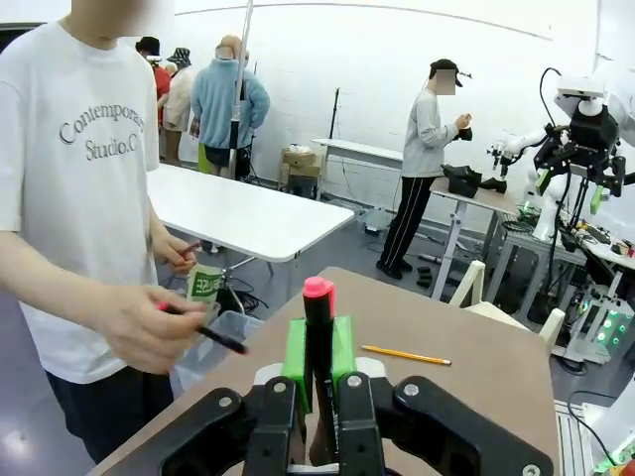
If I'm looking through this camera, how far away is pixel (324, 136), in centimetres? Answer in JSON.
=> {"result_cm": 424.5}
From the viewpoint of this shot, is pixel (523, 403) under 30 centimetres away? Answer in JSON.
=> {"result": false}
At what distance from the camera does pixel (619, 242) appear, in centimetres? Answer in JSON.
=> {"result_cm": 187.2}
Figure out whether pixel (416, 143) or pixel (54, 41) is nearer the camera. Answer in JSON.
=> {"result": "pixel (54, 41)"}
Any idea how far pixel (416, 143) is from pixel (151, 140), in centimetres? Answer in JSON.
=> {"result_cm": 201.5}
